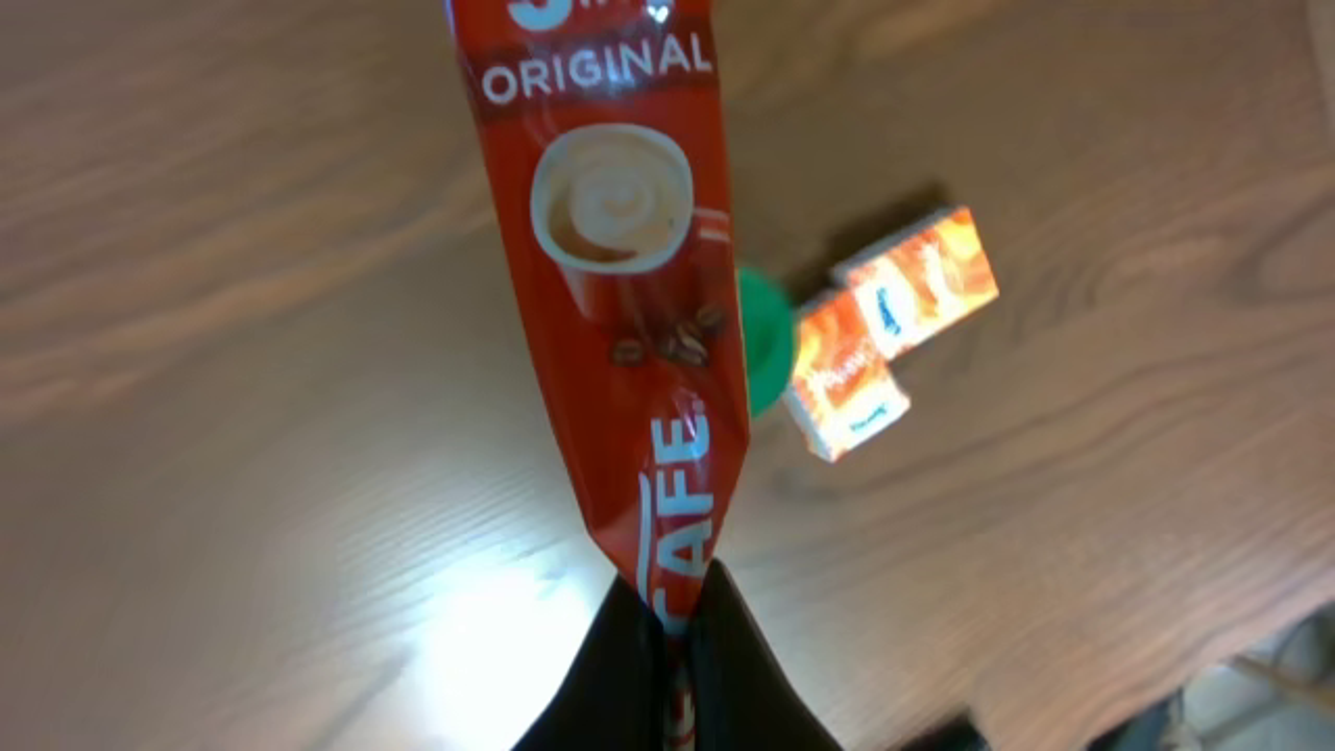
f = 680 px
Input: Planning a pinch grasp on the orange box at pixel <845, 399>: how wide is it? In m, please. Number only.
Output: 0.053
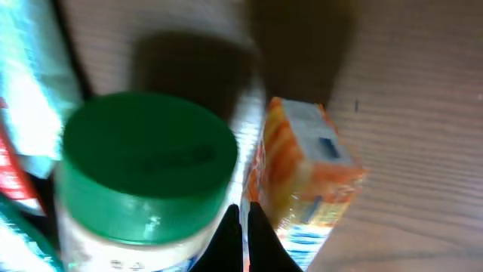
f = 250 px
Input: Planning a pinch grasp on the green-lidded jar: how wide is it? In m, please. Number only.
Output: 0.051
